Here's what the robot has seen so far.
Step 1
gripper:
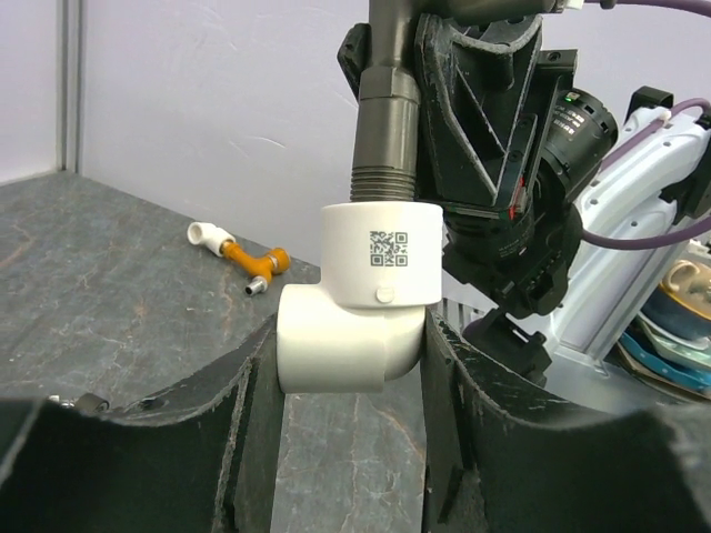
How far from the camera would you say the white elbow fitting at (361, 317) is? about 0.123 m
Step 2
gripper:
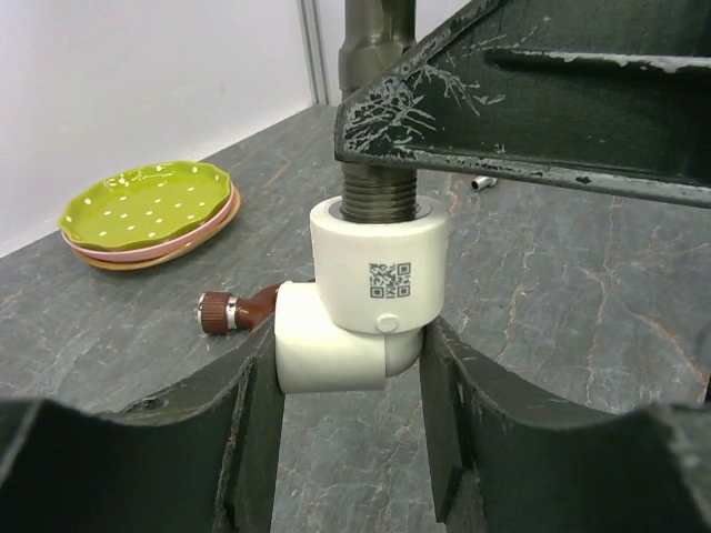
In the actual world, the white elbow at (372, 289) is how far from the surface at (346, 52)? about 0.057 m
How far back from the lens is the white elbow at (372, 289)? about 0.112 m
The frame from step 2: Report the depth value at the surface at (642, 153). about 0.086 m
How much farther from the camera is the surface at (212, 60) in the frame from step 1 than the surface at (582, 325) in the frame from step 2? 0.322 m
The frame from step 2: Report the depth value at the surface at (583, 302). about 0.394 m
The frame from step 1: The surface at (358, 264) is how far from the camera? about 0.119 m
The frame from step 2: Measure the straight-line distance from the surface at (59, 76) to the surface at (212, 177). about 0.228 m
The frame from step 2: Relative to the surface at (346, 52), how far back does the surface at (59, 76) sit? about 0.444 m
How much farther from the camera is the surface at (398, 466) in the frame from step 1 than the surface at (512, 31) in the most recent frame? 0.352 m
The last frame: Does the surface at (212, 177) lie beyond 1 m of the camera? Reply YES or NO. NO
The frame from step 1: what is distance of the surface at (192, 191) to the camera about 0.788 m
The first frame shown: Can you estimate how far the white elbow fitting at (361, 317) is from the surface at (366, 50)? about 0.078 m
